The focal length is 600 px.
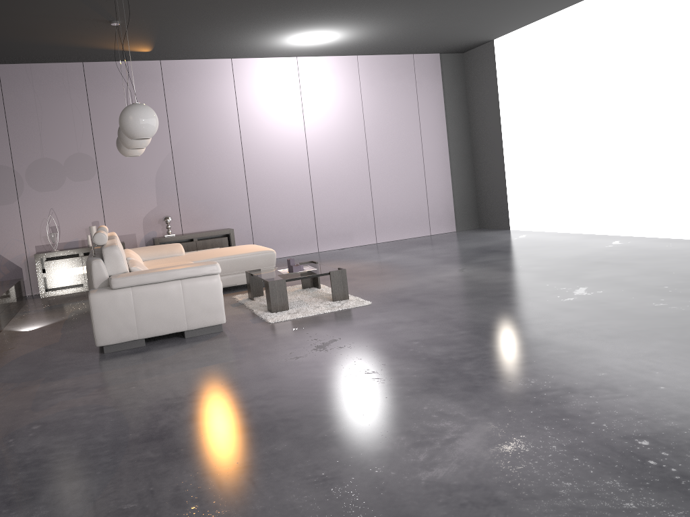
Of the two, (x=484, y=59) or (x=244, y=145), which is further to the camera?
(x=484, y=59)

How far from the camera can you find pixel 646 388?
2597 mm

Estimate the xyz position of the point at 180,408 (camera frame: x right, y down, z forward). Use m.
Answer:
(-0.82, 0.90, 2.97)

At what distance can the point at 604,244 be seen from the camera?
6.95m

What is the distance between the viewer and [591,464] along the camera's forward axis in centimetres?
201

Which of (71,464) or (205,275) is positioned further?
(205,275)

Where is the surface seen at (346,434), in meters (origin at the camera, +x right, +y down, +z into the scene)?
(0.01, 0.85, 2.46)

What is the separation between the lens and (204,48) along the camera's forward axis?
7.94 metres

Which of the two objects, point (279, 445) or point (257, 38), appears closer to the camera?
point (279, 445)

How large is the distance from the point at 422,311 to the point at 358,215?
5.06 meters

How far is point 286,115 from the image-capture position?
29.6 ft

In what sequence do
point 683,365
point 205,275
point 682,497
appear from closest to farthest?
point 682,497 < point 683,365 < point 205,275

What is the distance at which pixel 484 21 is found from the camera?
318 inches

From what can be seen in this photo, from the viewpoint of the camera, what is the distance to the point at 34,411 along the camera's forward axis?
10.4 feet

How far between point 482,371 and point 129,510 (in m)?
1.77

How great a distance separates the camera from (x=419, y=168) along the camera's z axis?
9881 mm

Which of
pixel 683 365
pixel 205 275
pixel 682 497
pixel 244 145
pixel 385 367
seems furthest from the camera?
pixel 244 145

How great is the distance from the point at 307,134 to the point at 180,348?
549 cm

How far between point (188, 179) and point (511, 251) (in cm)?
456

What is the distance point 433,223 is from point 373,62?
2817 mm

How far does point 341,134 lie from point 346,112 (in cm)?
36

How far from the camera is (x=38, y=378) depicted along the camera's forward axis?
3804mm

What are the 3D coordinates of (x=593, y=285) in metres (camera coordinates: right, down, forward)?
(1.99, 0.45, 4.78)
